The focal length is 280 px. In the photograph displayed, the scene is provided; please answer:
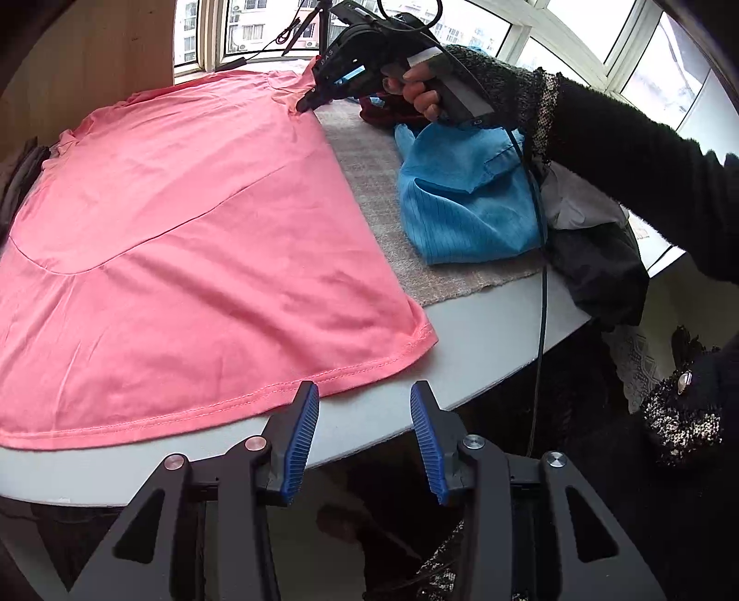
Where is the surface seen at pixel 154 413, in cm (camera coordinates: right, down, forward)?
(-12.1, 5.8, 12.1)

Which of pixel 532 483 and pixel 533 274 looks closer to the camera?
pixel 532 483

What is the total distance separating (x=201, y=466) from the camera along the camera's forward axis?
0.218 feet

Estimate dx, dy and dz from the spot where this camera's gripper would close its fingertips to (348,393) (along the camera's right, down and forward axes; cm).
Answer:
(-1.0, 1.1, 2.5)

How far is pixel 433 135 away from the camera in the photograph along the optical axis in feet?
0.81

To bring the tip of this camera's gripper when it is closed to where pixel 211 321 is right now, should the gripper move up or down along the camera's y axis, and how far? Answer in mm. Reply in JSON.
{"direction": "up", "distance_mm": 29}

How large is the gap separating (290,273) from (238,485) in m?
0.14

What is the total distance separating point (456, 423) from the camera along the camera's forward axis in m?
0.09

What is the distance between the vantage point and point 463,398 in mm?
168

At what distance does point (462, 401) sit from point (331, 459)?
0.09m

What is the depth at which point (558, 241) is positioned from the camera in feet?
0.81

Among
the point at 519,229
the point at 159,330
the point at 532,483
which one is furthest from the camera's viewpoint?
the point at 519,229

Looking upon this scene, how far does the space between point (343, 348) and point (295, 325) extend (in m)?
0.03

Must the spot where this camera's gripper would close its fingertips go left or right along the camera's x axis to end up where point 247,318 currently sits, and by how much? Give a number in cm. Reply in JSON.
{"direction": "left", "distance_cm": 7.1}

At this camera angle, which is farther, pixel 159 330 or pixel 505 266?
pixel 505 266

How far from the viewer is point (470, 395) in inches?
6.70

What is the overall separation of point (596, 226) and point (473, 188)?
0.15 meters

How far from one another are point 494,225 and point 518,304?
0.235ft

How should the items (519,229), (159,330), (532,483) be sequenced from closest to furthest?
(532,483) < (159,330) < (519,229)

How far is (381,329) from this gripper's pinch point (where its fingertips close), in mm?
53

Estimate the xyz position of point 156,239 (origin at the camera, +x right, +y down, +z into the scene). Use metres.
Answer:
(-0.159, -0.055, 0.168)

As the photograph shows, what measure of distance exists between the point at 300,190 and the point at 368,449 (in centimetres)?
20.0

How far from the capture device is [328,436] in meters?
0.14

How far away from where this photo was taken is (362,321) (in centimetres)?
17.6

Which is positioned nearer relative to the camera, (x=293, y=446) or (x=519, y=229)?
(x=293, y=446)

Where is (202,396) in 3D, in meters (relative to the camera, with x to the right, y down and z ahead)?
(-0.090, 0.047, 0.134)

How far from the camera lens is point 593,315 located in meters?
0.24
